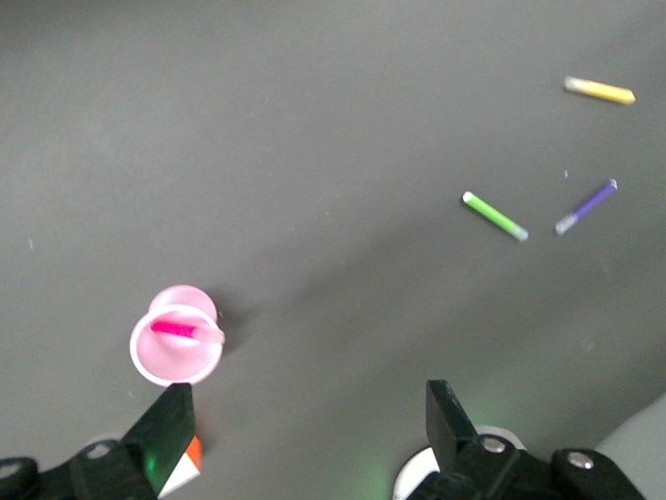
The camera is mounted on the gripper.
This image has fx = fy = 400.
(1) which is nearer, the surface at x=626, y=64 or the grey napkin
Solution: not in this picture
